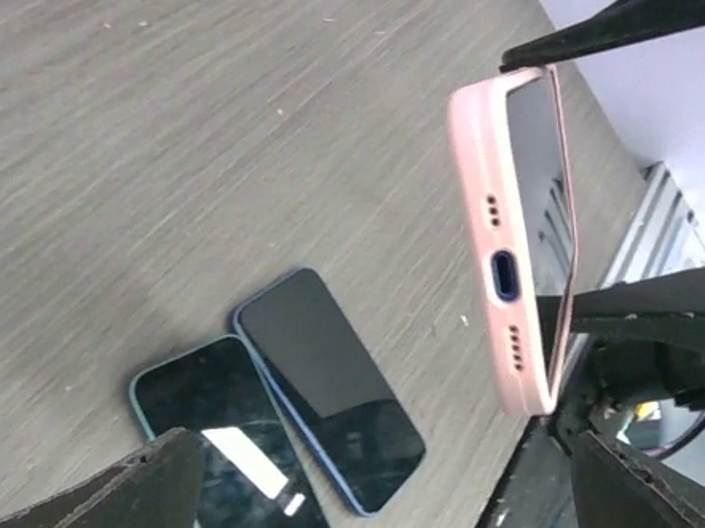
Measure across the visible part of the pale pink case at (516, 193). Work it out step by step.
Real size ≈ 7.2 cm
Edges: (498, 76), (551, 412)
Size in pixels = sqrt((551 - 498)^2 + (412 - 76)^2) = 340 px
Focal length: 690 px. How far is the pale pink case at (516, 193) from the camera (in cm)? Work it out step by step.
Depth = focal length * real size / size in pixels = 690 * 7.2 / 340 = 14.6 cm
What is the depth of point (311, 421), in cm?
39.8
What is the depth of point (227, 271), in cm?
39.1
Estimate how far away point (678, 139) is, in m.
0.765
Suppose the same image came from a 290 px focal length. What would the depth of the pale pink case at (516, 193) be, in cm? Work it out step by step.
Depth = focal length * real size / size in pixels = 290 * 7.2 / 340 = 6.1 cm
